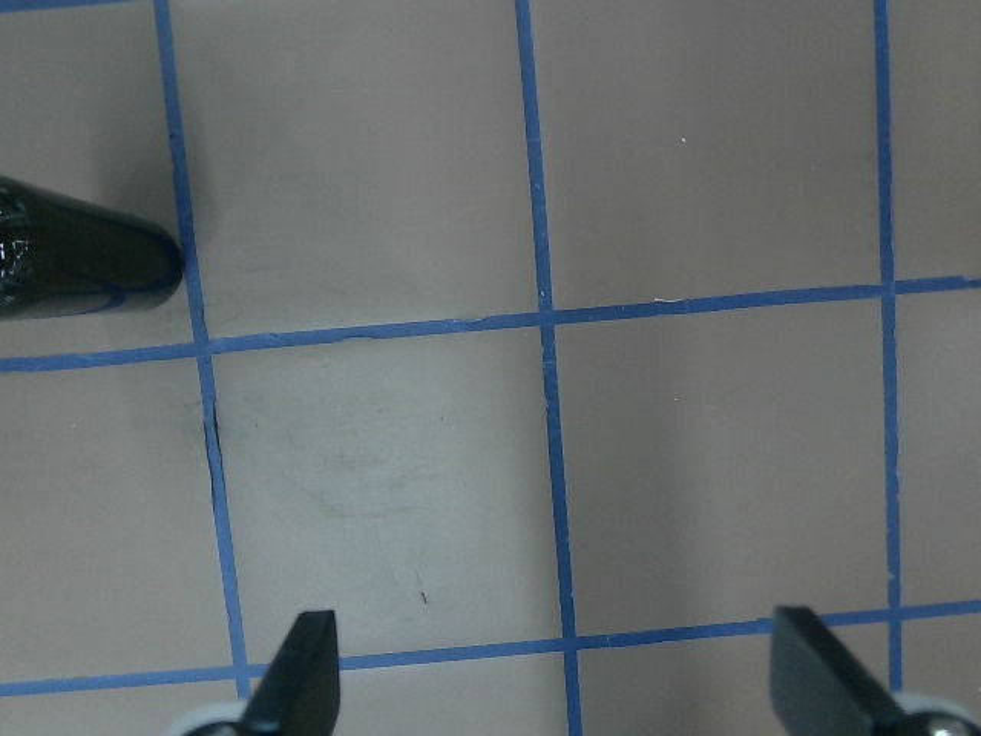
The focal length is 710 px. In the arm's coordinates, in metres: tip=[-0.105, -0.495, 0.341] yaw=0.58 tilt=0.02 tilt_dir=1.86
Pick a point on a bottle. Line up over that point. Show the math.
Bottle: at (77, 256)
Where the gripper would land: (510, 410)
Error right in the picture ≈ -0.229 m
Error up in the picture ≈ 0.101 m
Picture right, in the arm's axes = (cos(yaw), sin(yaw)) = (cos(0.58), sin(0.58)) = (0.836, 0.548)
Picture up, in the arm's axes = (-sin(yaw), cos(yaw)) = (-0.548, 0.836)
Move = error right × picture right + error up × picture up = -0.229 × (0.836, 0.548) + 0.101 × (-0.548, 0.836) = (-0.247, -0.041) m
Target = tip + move = (-0.105, -0.495) + (-0.247, -0.041) = (-0.352, -0.536) m
Distance to move = √((-0.247)² + (-0.041)²) = 0.250 m
Lined up to begin with (within 0.02 m)? 0.250 ≥ 0.02, so no
